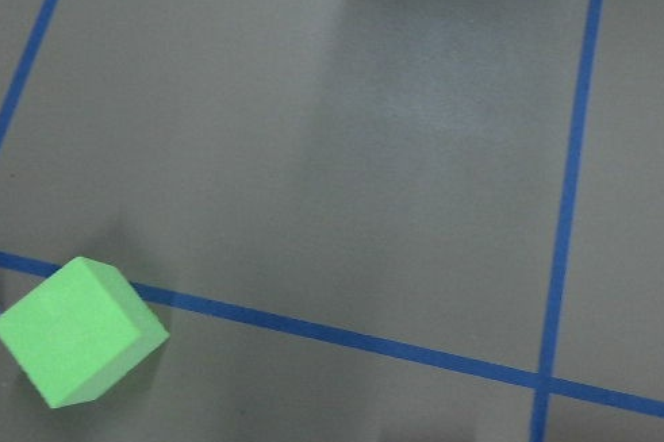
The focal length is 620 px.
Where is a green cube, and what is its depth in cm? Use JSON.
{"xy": [81, 329], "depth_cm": 34.9}
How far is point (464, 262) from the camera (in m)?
0.422
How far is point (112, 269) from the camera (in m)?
0.404
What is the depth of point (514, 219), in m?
0.430
